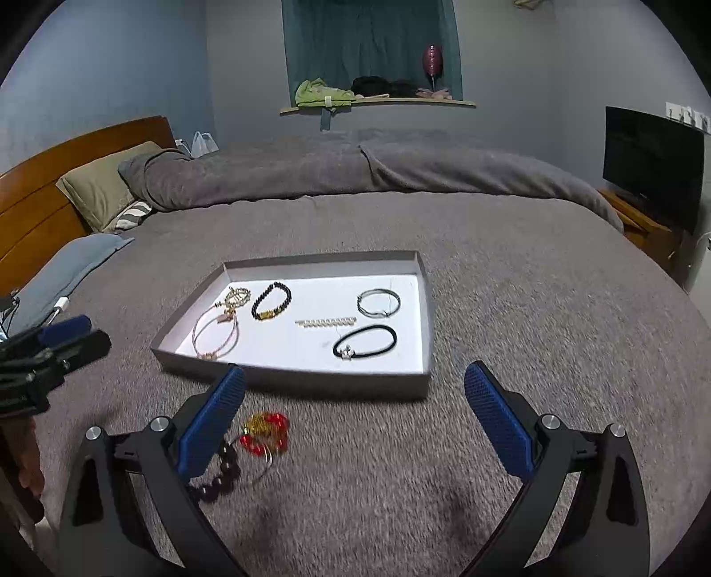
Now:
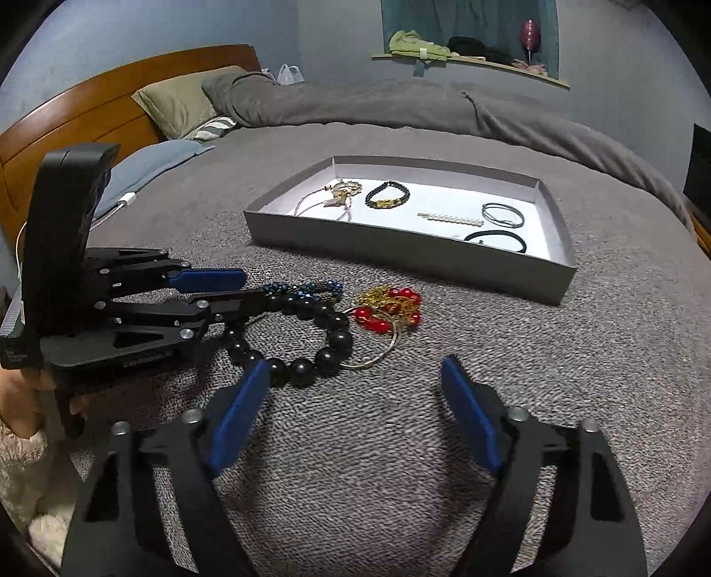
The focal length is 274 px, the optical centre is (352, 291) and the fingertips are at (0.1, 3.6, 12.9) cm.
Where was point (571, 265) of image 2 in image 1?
[426, 370]
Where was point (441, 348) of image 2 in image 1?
[303, 465]
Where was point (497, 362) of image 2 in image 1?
[350, 473]
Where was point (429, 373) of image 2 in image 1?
[292, 488]
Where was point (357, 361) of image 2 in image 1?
[244, 480]
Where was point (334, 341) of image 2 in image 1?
[225, 469]
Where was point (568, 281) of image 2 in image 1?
[426, 382]
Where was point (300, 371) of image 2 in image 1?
[204, 493]
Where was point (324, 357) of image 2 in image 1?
[218, 483]
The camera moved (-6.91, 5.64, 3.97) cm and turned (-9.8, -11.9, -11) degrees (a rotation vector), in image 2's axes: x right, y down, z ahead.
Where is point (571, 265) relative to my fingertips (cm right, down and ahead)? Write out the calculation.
Match in image 1: (426, 370)
Lens distortion: too large to triangulate
Depth by eye ≈ 15.0 cm
Right of the camera ≈ 15.9 cm
Down from the camera ≈ -1.9 cm
Offset = (right, down, depth) − fingertips = (15.9, -1.9, 15.0) − (0.1, 3.6, 12.9) = (15.8, -5.5, 2.1) cm
Is that point where the fingertips would close? no
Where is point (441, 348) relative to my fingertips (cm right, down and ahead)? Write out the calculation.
Match in image 1: (303, 465)
Lens distortion: too large to triangulate
Depth by eye ≈ 14.9 cm
Right of the camera ≈ 5.1 cm
Down from the camera ≈ 3.3 cm
Offset = (right, down, depth) − fingertips = (5.1, 3.3, 14.9) − (0.1, 3.6, 12.9) = (5.0, -0.3, 2.0) cm
Is that point where the fingertips would close? no
